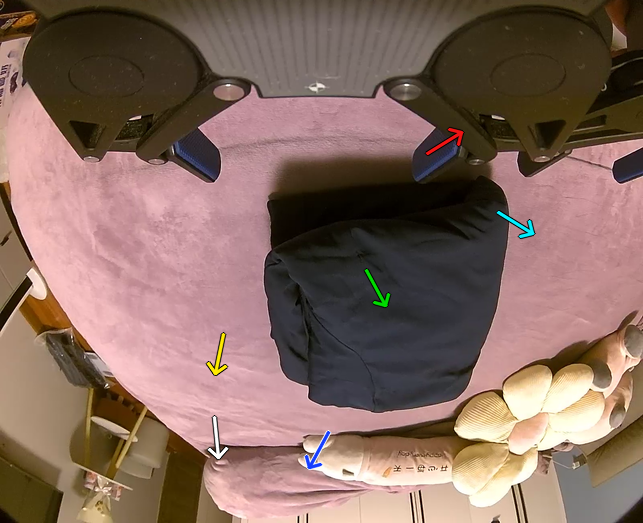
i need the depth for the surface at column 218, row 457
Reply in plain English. It's about 748 millimetres away.
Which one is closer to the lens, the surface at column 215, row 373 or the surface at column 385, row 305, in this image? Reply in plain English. The surface at column 385, row 305.
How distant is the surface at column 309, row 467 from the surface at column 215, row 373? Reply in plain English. I'd say 471 millimetres.
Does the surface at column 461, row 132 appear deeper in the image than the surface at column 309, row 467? No
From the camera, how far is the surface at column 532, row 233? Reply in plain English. I'd say 339 millimetres.
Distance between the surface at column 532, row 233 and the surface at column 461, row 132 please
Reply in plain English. approx 373 millimetres
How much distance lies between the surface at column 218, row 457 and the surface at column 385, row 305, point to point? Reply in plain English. Around 874 millimetres, point to point.
